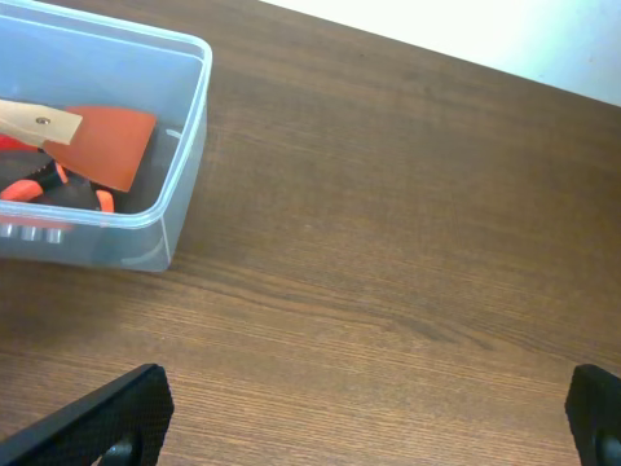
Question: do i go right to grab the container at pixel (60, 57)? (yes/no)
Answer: no

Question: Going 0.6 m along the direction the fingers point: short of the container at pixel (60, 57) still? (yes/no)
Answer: no

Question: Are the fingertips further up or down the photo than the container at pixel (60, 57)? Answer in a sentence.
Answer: In the photo, the fingertips appear further down.

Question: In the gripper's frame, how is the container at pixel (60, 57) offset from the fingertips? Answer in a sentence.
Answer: Measured from the fingertips in the gripper frame, the container at pixel (60, 57) lies 26 cm left, 6 cm up and 31 cm forward.

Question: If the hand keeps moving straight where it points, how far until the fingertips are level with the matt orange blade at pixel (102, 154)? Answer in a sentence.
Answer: To be level with the matt orange blade at pixel (102, 154), the gripper must still advance 28 cm.

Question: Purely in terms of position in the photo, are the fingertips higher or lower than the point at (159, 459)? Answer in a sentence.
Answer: In the photo, the fingertips appear higher than the point at (159, 459).

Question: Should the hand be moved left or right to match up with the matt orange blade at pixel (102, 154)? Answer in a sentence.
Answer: To line up with the matt orange blade at pixel (102, 154), the gripper must shift left.

